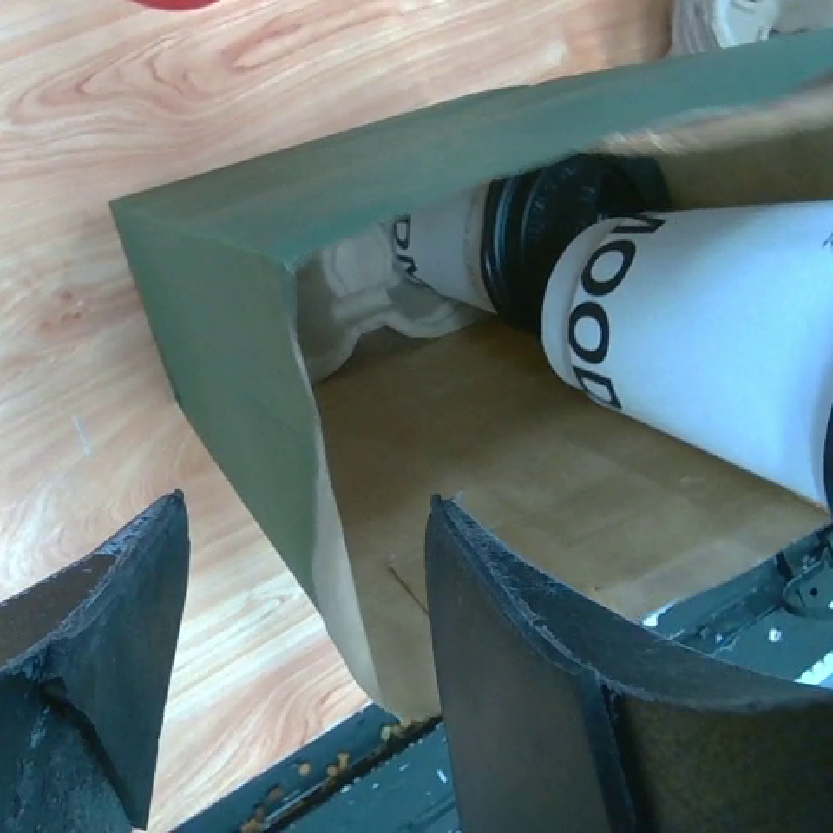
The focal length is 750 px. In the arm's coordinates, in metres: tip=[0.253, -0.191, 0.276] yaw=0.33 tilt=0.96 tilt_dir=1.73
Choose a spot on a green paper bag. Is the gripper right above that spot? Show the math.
Green paper bag: pixel (445, 415)
Where the gripper would land: (191, 478)
Gap right in the image: about 0.098 m
Gap up in the image: about 0.030 m
Image right, in the arm's axes = (cos(yaw), sin(yaw)) = (cos(0.33), sin(0.33)) = (0.946, 0.324)
Image up, in the arm's axes = (-sin(yaw), cos(yaw)) = (-0.324, 0.946)
Move = gap right * image right + gap up * image up = 0.098 * (0.946, 0.324) + 0.030 * (-0.324, 0.946) = (0.083, 0.060) m
New position = tip + move = (0.253, -0.191) + (0.083, 0.060) = (0.336, -0.131) m
Length of the move = sqrt(0.083^2 + 0.060^2) = 0.102 m
Lined up (within 0.02 m)? 0.102 >= 0.02, so no
